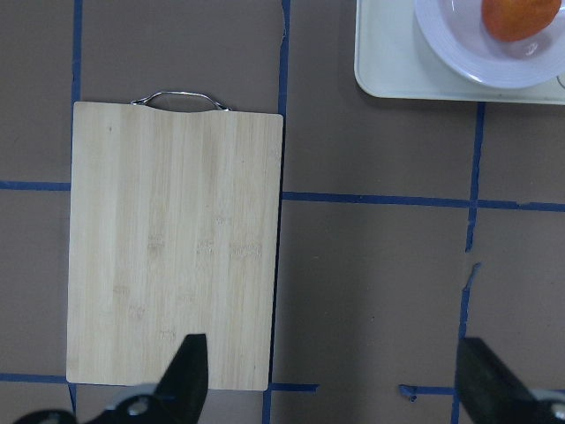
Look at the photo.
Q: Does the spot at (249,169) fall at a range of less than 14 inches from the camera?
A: No.
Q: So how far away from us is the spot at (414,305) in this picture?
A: 50.6 centimetres or so.
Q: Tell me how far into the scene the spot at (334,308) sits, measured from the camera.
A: The depth is 50.4 centimetres.
